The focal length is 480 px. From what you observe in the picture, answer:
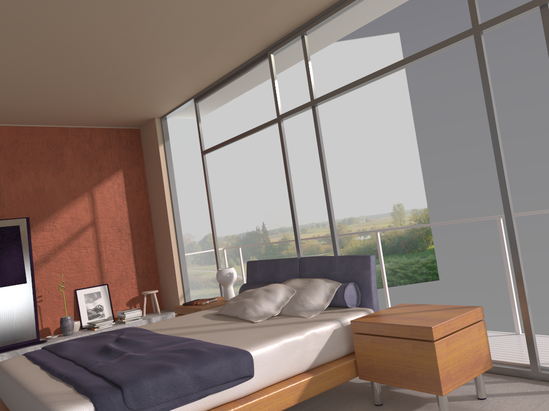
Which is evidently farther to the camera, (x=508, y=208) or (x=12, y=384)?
(x=508, y=208)

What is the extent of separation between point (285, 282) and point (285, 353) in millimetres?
1255

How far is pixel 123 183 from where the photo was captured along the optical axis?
285 inches

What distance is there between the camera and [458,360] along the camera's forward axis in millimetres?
2775

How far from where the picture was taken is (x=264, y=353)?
9.27 feet

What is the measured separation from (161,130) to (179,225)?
1.44 meters

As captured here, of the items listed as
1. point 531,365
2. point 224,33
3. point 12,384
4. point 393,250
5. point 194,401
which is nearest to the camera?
point 194,401

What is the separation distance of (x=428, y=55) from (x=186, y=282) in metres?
4.78

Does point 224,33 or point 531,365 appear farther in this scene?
point 224,33

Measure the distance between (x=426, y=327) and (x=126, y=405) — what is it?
1.64 m

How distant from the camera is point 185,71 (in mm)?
5389

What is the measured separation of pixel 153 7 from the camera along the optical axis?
3842 millimetres

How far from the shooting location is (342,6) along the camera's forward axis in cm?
419

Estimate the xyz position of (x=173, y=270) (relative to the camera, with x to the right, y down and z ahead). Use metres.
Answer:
(-1.48, 0.96, 6.99)

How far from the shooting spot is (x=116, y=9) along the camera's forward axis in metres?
3.79

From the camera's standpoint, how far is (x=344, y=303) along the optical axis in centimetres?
358

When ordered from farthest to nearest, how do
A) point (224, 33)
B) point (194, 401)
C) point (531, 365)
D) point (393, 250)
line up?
point (393, 250)
point (224, 33)
point (531, 365)
point (194, 401)

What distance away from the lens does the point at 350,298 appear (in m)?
3.59

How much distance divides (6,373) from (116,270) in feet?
13.0

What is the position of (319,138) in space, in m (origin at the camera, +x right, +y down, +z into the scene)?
(0.43, -0.65, 4.60)

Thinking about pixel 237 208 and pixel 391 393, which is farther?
pixel 237 208

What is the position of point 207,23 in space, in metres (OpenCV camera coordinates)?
(-0.60, -1.64, 4.26)

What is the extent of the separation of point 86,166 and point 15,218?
1.20 m
